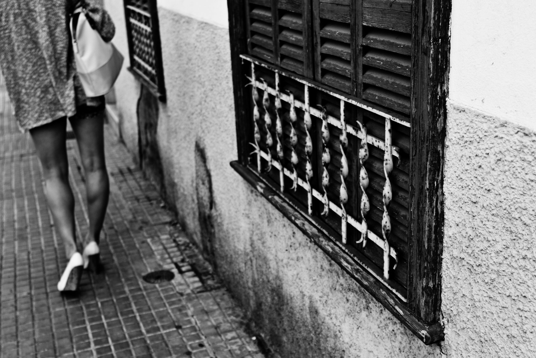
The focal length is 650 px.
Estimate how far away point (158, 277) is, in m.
4.449
